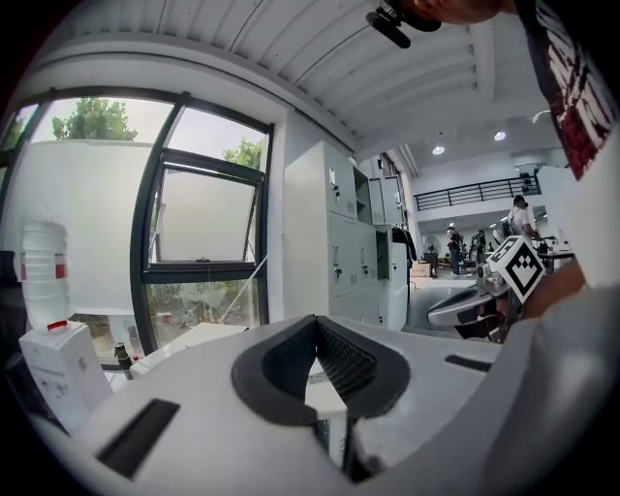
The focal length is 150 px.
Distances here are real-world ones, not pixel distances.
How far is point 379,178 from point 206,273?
60.09 inches

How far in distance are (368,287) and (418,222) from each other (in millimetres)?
6184

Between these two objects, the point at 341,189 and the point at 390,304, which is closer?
the point at 341,189

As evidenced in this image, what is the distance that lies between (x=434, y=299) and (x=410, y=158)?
540.4 centimetres

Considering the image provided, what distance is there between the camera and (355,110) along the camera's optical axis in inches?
54.93

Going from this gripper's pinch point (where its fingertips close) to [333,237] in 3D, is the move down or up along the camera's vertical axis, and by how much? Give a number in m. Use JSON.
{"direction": "up", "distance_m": 0.089}

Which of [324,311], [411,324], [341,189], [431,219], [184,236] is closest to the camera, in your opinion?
[324,311]

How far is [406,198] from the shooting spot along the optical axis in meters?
5.27

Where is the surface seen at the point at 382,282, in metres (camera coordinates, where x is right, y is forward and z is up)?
(0.595, 1.161, -0.324)

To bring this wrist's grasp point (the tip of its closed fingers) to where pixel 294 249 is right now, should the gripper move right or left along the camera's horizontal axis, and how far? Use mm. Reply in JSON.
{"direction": "left", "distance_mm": 125}

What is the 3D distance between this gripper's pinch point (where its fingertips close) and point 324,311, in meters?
0.66

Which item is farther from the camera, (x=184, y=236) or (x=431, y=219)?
(x=431, y=219)

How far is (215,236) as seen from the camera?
45.19 inches

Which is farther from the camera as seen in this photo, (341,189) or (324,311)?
(341,189)

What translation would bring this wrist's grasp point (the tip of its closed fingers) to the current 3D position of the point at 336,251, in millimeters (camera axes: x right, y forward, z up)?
(117, 644, 18)

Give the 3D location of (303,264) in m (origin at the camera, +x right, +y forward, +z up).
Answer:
(-0.051, 0.834, -0.117)

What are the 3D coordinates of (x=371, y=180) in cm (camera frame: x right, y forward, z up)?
(49.9, 113.3, 54.3)

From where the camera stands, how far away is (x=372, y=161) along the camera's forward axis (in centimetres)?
250.0

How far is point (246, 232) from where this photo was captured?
1.34m

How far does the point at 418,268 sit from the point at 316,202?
16.231ft

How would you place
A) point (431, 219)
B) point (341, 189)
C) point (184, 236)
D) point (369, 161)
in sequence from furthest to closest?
point (431, 219), point (369, 161), point (184, 236), point (341, 189)

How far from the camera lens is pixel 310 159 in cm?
83.0

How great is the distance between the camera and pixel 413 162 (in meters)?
4.85

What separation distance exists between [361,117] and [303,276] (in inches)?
81.65

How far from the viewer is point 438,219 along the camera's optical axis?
15.766ft

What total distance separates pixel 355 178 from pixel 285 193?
1.917ft

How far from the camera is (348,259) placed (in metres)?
0.82
